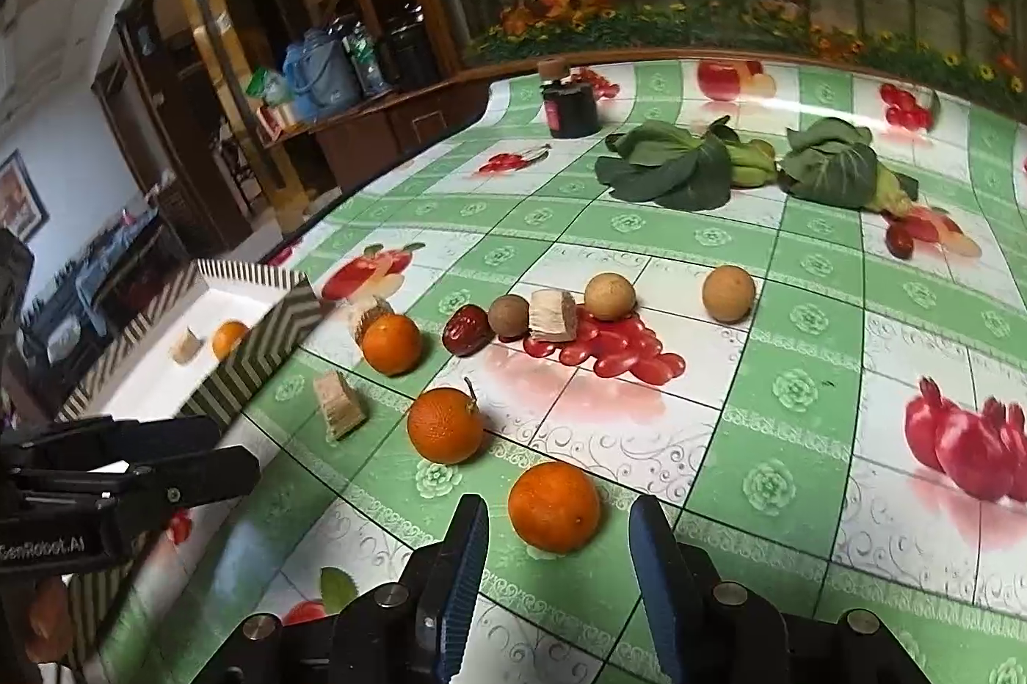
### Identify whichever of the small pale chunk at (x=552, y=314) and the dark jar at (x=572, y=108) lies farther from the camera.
The dark jar

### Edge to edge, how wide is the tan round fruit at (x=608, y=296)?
2.6 centimeters

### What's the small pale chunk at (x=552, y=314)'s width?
2.3 centimeters

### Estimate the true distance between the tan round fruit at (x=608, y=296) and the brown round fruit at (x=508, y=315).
4.9 centimeters

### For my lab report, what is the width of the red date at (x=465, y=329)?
2.7 centimeters

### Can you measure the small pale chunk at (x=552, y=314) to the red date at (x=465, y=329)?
4.6 centimeters

